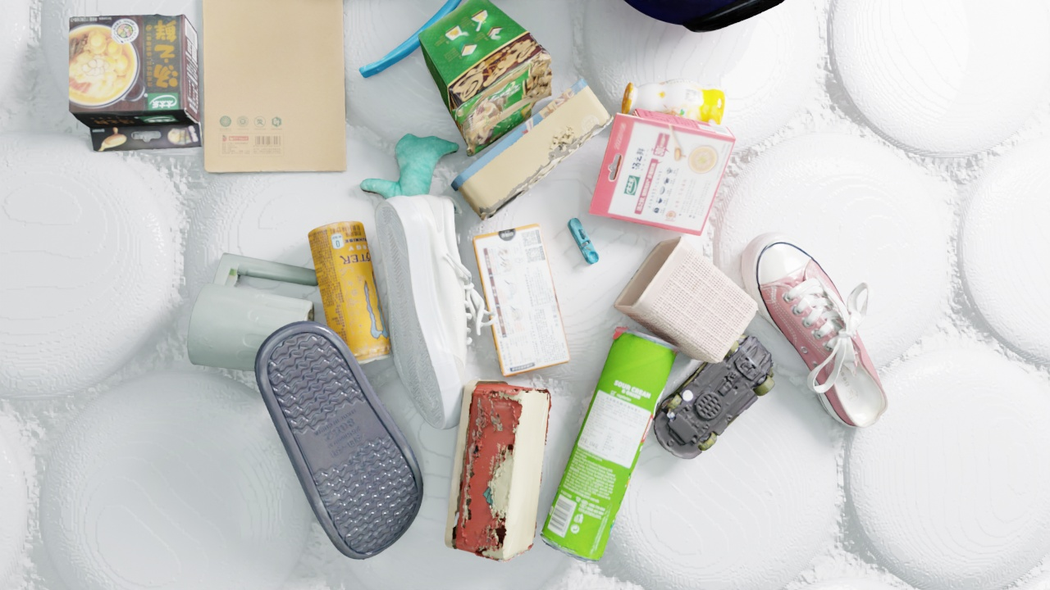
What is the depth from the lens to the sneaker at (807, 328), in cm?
80.3
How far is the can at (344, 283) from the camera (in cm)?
77.3
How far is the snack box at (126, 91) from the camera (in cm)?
77.0
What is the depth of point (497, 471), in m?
0.714
